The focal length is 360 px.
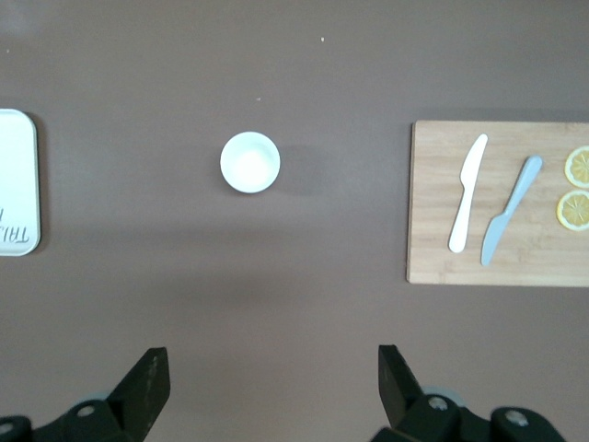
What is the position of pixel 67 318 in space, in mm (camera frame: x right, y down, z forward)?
(-361, 151, 557)

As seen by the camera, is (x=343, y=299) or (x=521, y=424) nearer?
(x=521, y=424)

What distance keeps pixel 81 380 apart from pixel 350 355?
0.430m

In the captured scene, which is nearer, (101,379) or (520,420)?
(520,420)

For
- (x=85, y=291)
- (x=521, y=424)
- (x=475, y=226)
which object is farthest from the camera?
(x=85, y=291)

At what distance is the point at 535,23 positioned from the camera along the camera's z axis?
1.667ft

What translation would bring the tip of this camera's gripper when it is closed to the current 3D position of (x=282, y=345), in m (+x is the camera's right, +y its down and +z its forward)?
(-0.010, 0.131, 0.388)

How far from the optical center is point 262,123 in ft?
1.738

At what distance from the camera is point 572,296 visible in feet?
1.756

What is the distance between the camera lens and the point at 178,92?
529mm

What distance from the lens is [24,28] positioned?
0.527 metres

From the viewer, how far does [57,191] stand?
1.783 feet

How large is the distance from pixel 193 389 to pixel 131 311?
0.157 m

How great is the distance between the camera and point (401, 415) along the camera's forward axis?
0.113 meters

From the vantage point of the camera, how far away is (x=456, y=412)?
0.100 meters

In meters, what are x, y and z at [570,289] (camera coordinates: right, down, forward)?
(0.415, 0.102, 0.534)

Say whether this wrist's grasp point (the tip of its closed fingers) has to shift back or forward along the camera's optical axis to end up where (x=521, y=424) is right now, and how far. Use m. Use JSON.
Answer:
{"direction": "back", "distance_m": 0.073}

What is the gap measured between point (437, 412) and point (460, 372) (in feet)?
1.734

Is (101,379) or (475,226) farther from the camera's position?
(101,379)

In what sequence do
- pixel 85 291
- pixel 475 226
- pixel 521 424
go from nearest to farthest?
pixel 521 424, pixel 475 226, pixel 85 291

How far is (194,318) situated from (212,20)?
44.8cm

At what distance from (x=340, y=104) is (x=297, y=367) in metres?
0.406

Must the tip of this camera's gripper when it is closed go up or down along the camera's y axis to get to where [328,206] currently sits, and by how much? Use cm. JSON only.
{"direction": "up", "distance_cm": 8.3}

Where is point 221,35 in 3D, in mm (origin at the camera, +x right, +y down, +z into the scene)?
(-111, -275, 521)

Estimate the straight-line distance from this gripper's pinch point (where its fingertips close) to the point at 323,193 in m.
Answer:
0.388

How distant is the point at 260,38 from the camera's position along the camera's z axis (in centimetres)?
52.0

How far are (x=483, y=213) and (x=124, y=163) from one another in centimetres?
54.0
